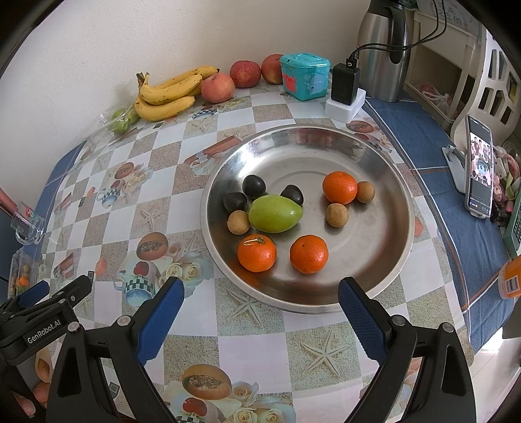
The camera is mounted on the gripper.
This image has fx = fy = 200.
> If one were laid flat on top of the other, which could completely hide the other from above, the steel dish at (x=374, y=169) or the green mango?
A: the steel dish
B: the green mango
A
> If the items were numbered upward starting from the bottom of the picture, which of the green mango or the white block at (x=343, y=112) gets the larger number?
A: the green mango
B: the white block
B
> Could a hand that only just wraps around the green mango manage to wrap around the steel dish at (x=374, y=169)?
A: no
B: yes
A
